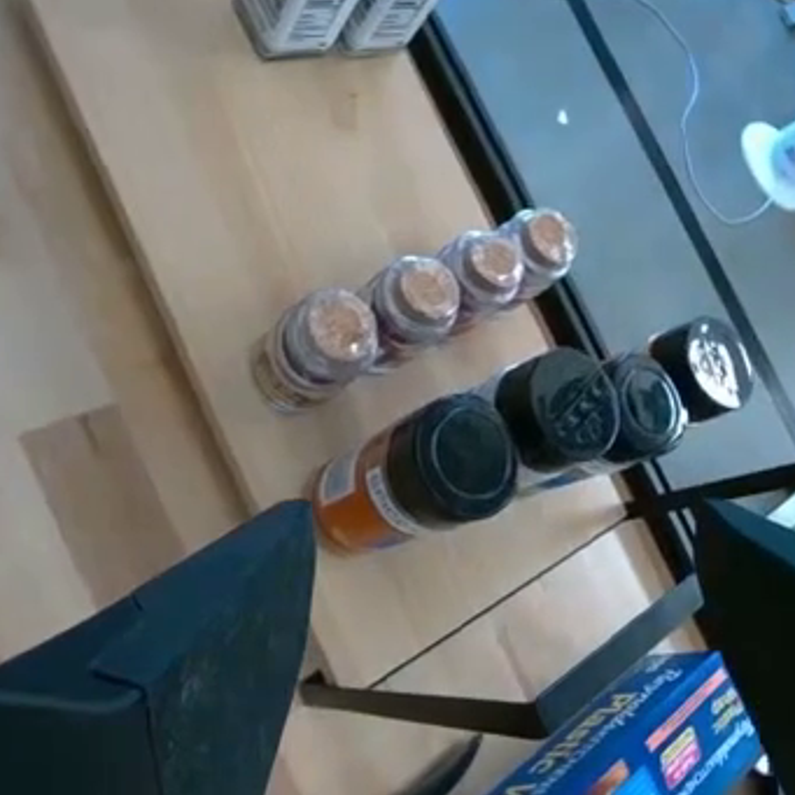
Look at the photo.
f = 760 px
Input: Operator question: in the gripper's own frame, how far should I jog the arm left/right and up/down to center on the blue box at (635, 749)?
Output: Right: 3.4 inches, then down: 9.3 inches.
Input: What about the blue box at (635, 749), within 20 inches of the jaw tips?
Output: Yes.
